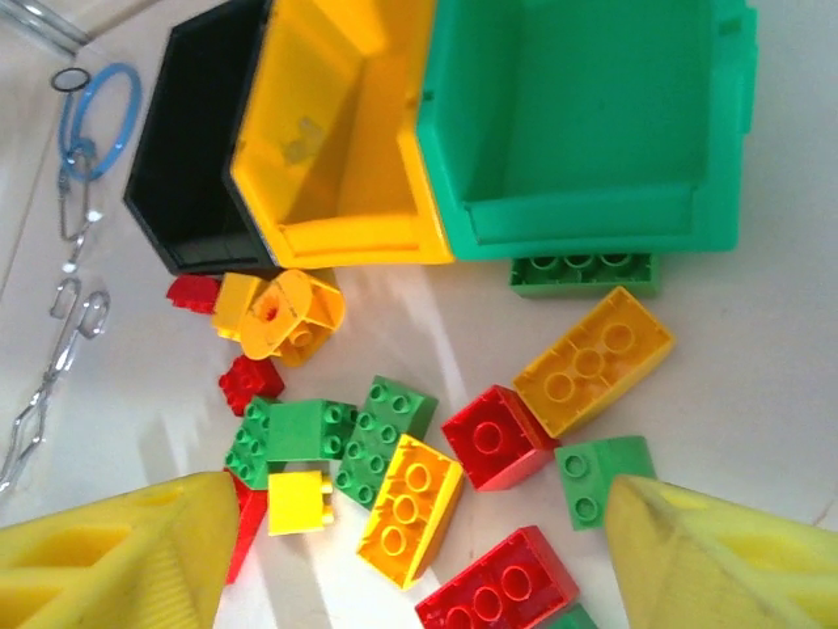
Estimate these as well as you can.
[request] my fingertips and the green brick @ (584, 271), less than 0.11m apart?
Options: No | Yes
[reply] No
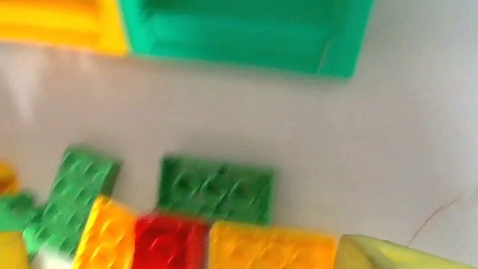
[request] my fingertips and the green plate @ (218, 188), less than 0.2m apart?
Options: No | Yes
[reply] Yes
